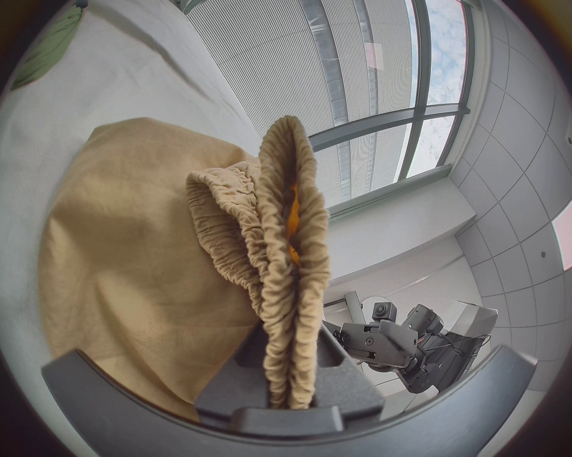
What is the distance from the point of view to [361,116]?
1124 millimetres

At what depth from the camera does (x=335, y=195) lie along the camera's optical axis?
1.82 m

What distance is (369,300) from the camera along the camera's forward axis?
212.9cm

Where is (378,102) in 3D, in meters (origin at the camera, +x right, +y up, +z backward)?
(0.823, 1.129, -1.002)

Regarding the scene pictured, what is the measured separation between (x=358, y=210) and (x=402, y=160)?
0.91 meters

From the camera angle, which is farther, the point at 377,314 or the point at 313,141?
the point at 313,141

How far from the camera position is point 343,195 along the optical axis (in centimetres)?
184.9

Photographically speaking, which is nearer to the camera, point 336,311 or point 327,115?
point 327,115

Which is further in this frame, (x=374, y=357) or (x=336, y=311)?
(x=336, y=311)

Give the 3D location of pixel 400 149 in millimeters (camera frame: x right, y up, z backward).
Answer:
(1338, 935, -1417)

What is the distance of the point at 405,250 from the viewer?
1.64m

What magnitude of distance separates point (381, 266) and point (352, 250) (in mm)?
597

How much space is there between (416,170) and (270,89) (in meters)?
2.32

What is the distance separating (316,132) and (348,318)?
2.51 meters

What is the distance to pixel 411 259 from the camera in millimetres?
2099

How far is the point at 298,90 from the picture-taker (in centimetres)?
85.1

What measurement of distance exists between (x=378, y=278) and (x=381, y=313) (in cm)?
250.4

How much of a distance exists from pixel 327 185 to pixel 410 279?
2.07 meters

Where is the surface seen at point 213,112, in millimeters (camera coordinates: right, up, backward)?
(-205, 330, -346)

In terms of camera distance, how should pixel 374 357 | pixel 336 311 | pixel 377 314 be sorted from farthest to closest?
pixel 336 311, pixel 377 314, pixel 374 357

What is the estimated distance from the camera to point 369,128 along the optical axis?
1.10 meters

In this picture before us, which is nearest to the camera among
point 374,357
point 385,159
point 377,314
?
point 374,357

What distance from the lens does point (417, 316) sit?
0.18 metres
